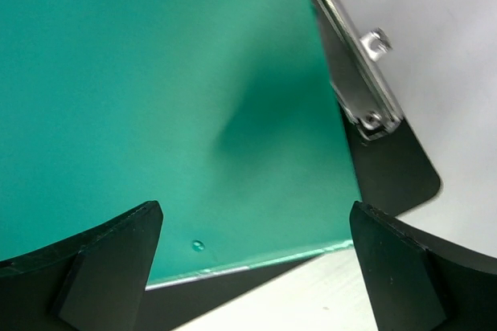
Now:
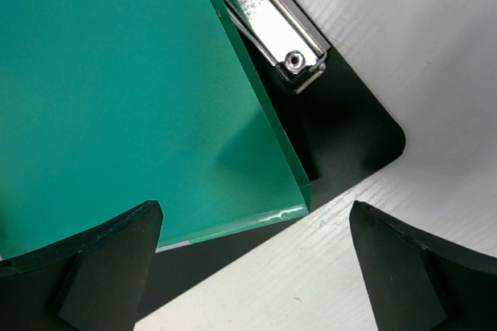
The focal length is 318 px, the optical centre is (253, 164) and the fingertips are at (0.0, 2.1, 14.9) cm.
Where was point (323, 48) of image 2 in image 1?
[397, 116]
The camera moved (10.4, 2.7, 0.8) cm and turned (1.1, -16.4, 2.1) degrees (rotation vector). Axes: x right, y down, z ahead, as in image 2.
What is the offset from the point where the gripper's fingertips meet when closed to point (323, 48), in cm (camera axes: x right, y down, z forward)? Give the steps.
Match in image 1: (397, 116)
Lens distortion: small
Without the rotation = (397, 116) rotated by (-1.1, 16.4, -2.1) degrees = (524, 105)
Parallax in x = 524 − 323 = 201 px
Pixels from centre = 524 − 253 = 271 px
Depth = (focal length × move right − pixels from centre × move ahead) / parallax = (318 × 10.4 − 271 × 0.8) / 201 = (3307.2 − 216.8) / 201 = 3090.4 / 201 = 15.4 cm
Right of the camera = (x − centre x) × depth / focal length = (323 − 253) × 15.4 / 318 = 3.4 cm
Down from the camera = (y − centre y) × depth / focal length = (48 − 164) × 15.4 / 318 = -5.6 cm
From the fingertips = (right, down, depth) − fingertips = (3.4, -5.6, 15.4) − (0.0, 2.1, 14.9) = (3.4, -7.7, 0.5) cm
Between the fingers? no
